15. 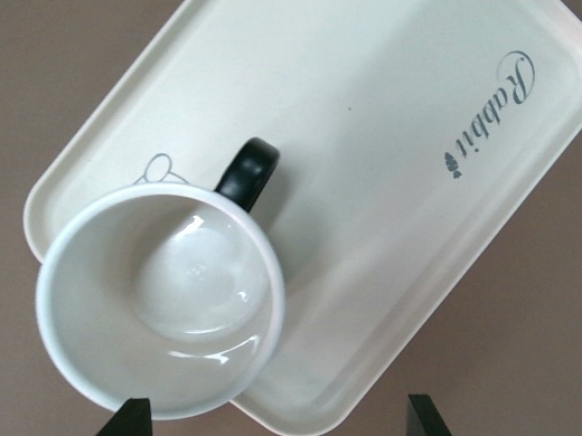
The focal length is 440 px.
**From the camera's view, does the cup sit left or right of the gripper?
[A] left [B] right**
A

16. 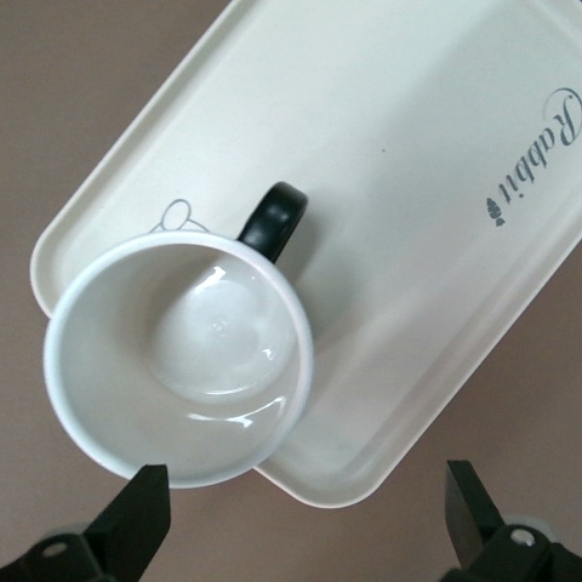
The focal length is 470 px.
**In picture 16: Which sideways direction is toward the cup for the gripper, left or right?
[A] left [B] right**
A

